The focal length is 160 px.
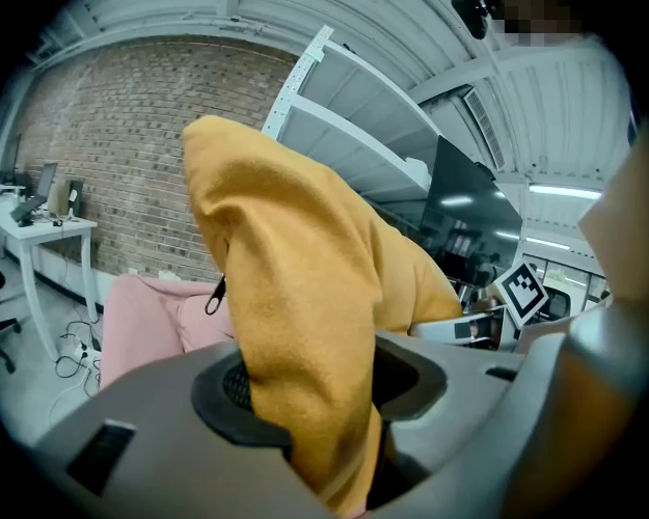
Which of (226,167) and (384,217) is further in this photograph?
(384,217)

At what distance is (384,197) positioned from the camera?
3.706 ft

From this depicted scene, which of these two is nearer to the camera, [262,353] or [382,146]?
[262,353]

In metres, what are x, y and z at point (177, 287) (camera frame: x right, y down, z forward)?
(-0.268, 0.052, 0.220)

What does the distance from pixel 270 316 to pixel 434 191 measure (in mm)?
876

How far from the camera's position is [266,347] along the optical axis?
60mm

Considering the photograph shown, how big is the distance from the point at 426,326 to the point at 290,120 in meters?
0.742

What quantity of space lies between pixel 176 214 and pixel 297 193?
1.201 meters

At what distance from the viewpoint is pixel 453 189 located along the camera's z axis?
64.8 centimetres

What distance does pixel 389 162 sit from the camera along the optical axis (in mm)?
584

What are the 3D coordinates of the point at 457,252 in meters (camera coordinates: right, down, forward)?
(0.760, -0.036, 0.748)

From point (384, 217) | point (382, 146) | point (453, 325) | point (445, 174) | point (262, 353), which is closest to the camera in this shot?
point (262, 353)

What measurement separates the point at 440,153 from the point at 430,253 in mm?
521

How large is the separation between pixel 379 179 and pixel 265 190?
3.006 ft

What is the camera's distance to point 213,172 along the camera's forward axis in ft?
0.251

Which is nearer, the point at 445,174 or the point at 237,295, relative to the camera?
the point at 237,295

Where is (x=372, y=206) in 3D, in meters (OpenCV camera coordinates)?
(0.425, -0.474, 1.322)

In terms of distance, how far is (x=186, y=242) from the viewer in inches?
33.10

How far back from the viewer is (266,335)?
62mm

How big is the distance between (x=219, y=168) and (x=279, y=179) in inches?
1.56

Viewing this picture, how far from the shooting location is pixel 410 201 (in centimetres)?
103.5

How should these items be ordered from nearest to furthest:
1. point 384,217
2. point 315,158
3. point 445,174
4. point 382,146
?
1. point 382,146
2. point 445,174
3. point 315,158
4. point 384,217

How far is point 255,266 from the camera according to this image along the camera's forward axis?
6.9 centimetres
